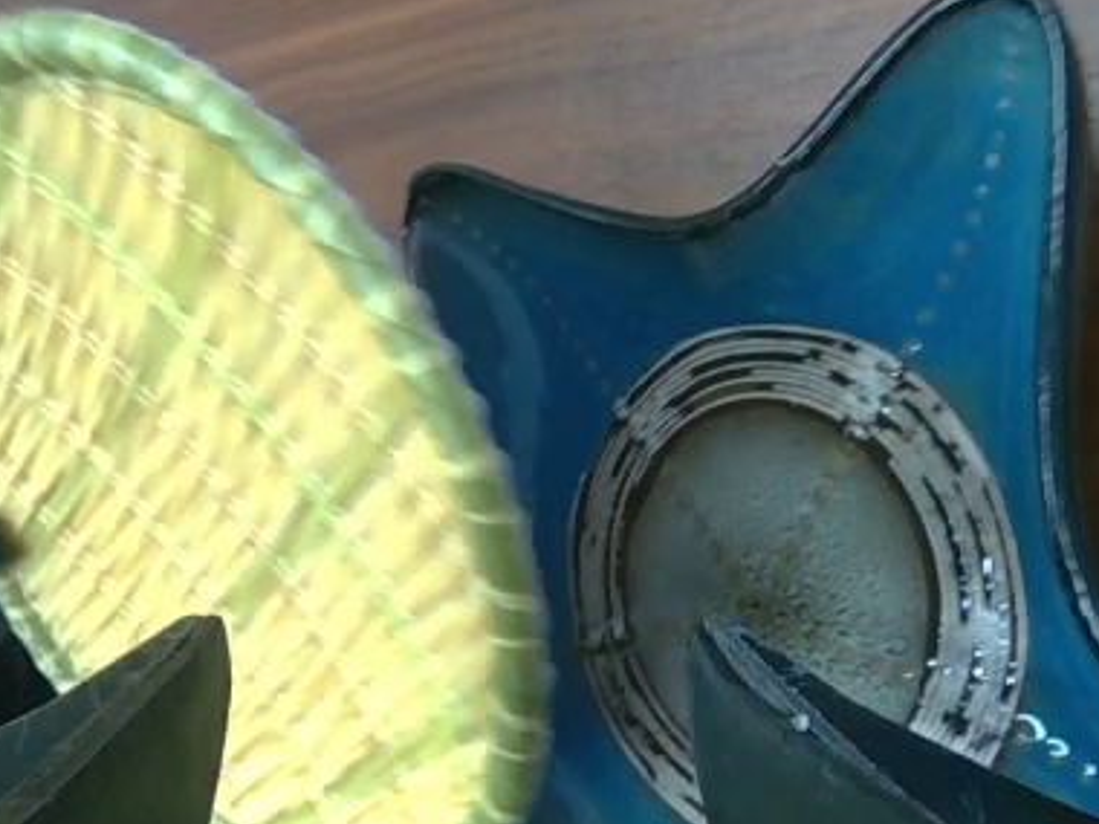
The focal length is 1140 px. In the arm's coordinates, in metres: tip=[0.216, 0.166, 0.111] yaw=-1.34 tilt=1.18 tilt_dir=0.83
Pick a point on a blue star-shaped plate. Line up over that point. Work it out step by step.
Blue star-shaped plate: pixel (782, 406)
Spot straight below the gripper: (499, 627)
Offset right in the picture ≈ -0.016 m (as if seen from straight overhead; perspective puts the point's pixel right of the landing spot)
Offset up in the picture ≈ 0.034 m
Picture right, in the arm's axes = (cos(yaw), sin(yaw)) = (cos(-1.34), sin(-1.34)) = (0.229, -0.973)
Picture up, in the arm's axes = (-sin(yaw), cos(yaw)) = (0.973, 0.229)
Move = offset right · picture right + offset up · picture up = -0.016 · (0.229, -0.973) + 0.034 · (0.973, 0.229) = (0.029, 0.023) m
Goal = tip + move = (0.216, 0.166) + (0.029, 0.023) = (0.245, 0.189) m
Length of the move = √(0.029² + 0.023²) = 0.037 m
Already lined up (within 0.02 m)? 0.037 ≥ 0.02, so no
